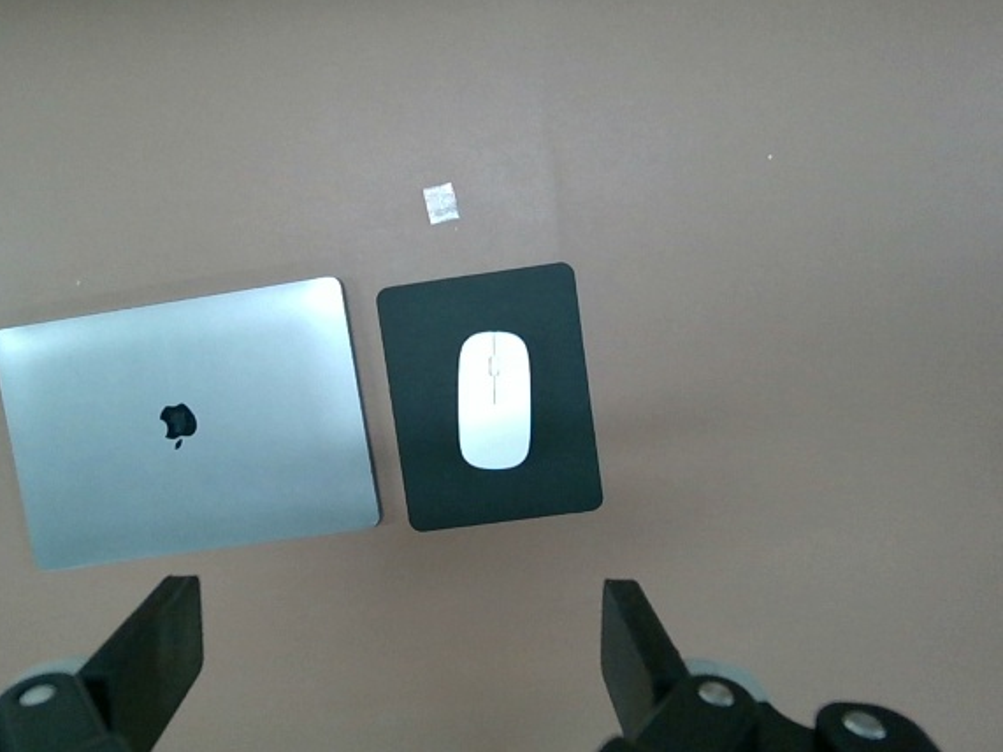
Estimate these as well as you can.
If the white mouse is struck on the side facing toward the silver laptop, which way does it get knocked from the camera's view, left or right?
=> right
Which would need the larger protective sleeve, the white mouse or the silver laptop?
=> the silver laptop
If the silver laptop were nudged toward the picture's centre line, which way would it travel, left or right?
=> right
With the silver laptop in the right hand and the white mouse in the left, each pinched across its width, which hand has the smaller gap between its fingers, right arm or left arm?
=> left arm
